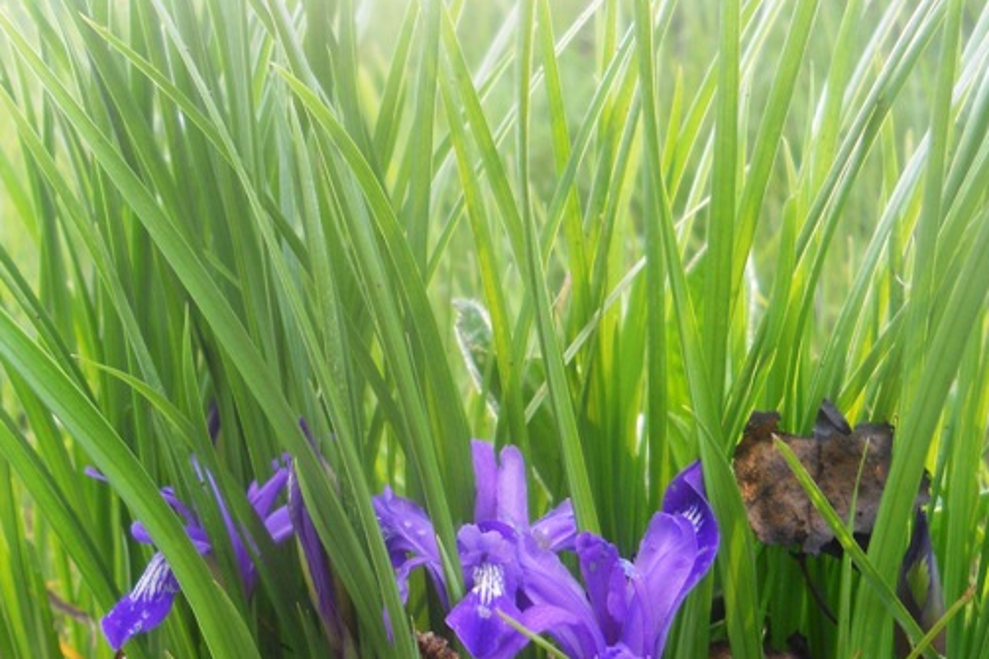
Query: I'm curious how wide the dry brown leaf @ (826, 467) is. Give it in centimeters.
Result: 2.8 cm.
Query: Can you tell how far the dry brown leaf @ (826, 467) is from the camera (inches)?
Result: 12.8 in.
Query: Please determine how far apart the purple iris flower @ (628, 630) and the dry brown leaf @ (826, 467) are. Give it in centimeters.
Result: 4.8 cm.
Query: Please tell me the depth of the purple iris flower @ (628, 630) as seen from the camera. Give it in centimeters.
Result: 31.7 cm.
